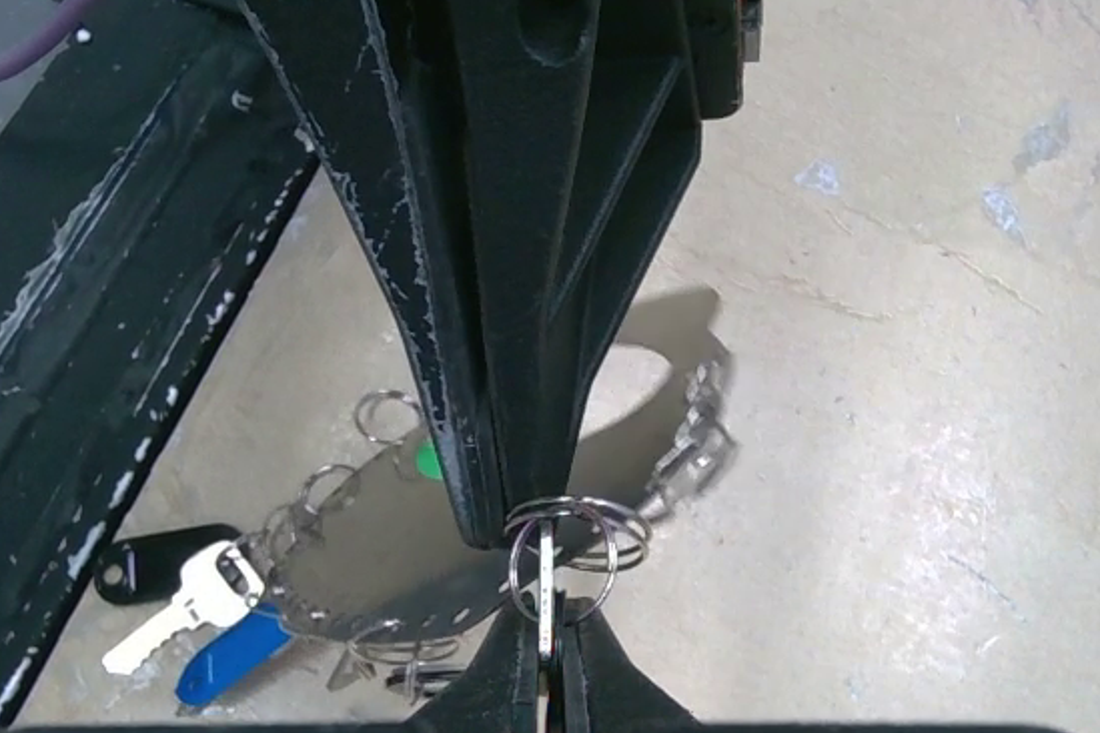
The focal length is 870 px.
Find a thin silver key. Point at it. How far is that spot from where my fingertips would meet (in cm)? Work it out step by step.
Where the fingertips would meet: pixel (552, 589), depth ≈ 14.8 cm
Thin silver key: pixel (219, 593), depth ≈ 27.6 cm
Forward = object depth - fingertip depth = 27.6 - 14.8 = 12.8 cm
Right of the fingertips ≈ -10.8 cm
Down from the fingertips ≈ 2.4 cm
Straight-line distance = √(forward² + right² + down²) = √(12.8² + (-10.8)² + 2.4²) = 16.9 cm
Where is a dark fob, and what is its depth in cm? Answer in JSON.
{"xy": [137, 567], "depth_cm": 27.7}
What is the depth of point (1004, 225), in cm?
32.9
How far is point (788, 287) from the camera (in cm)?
31.8
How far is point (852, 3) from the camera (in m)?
0.362
